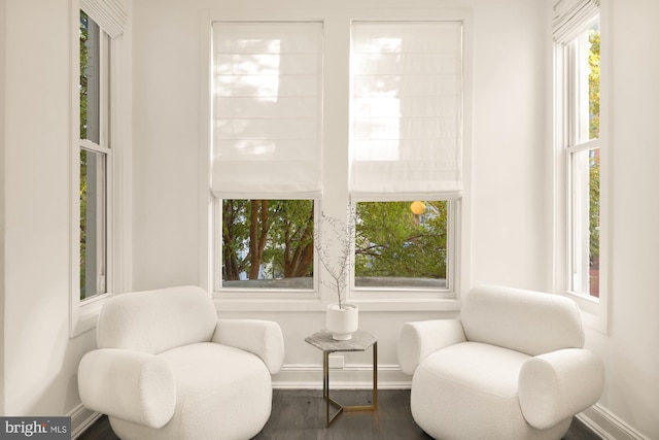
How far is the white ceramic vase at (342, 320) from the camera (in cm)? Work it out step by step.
Opposite edges: (344, 304), (343, 340)
Real size ≈ 21.5 cm
Apparent size = √((344 − 343)² + (340 − 304)²) = 36 px
Focal length ≈ 410 px
Distance from the camera = focal length × real size ÷ apparent size = 410 × 21.5 ÷ 36 = 244.9 cm
